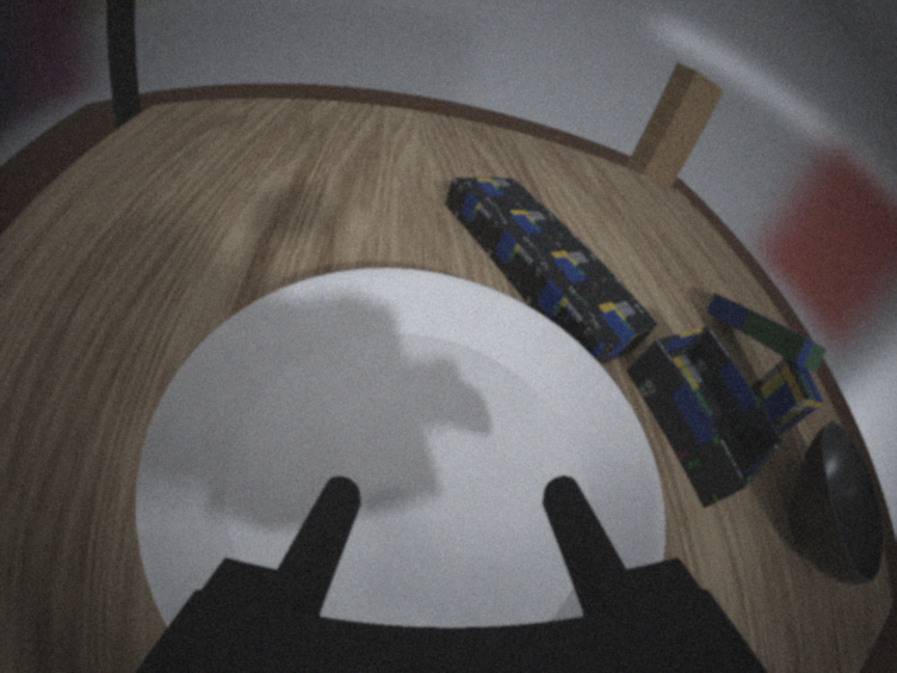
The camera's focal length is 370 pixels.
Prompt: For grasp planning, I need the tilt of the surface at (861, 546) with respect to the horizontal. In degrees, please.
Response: 61 degrees.

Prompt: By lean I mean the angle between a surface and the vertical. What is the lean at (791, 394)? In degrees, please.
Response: 1 degree.

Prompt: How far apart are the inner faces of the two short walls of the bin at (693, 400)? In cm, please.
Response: 9.9 centimeters.

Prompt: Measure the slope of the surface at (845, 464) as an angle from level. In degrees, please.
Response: 65 degrees.

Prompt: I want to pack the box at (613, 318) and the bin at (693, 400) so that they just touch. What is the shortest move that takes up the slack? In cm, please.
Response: 1.1 centimeters.

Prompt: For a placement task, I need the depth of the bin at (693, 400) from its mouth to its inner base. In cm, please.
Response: 3.1 centimeters.

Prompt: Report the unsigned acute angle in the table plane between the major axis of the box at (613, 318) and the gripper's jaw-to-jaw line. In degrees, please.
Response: 62 degrees.

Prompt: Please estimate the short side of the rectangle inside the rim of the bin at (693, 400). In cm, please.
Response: 7.0 centimeters.

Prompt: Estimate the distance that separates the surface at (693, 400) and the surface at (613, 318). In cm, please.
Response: 7.0 centimeters.

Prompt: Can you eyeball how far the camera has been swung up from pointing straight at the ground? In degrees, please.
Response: 42 degrees.

